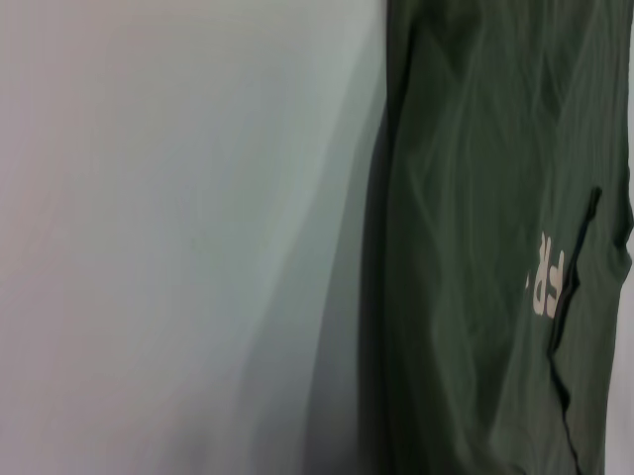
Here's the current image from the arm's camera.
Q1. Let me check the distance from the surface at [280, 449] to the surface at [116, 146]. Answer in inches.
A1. 3.6 in

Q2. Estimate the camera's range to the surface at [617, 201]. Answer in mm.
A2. 546 mm

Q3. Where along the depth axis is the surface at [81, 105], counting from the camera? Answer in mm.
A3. 115 mm

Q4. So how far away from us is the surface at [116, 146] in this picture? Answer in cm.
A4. 12.1 cm

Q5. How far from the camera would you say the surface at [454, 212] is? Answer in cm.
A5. 24.6 cm

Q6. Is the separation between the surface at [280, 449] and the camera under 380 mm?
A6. yes

